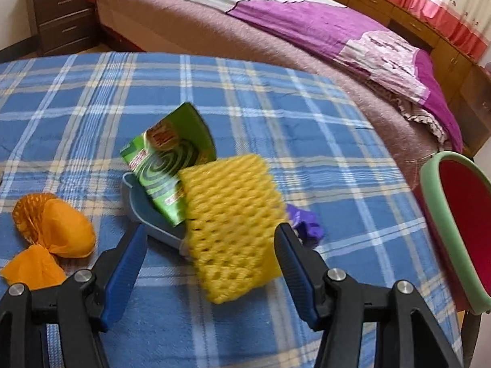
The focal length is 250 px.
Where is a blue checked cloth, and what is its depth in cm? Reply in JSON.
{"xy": [56, 122], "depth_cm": 19.6}
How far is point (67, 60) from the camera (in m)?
0.265
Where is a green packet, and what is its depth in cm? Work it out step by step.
Location: (179, 142)
Edges: (145, 189), (213, 141)
Apparent size = sqrt((213 - 145)**2 + (189 - 141)**2) = 83 px
Real size ~ 5.2 cm
Distance from the camera = focal length * real size / apparent size = 250 * 5.2 / 83 = 15.7 cm
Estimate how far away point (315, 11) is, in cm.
102.3
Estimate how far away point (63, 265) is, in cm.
12.2
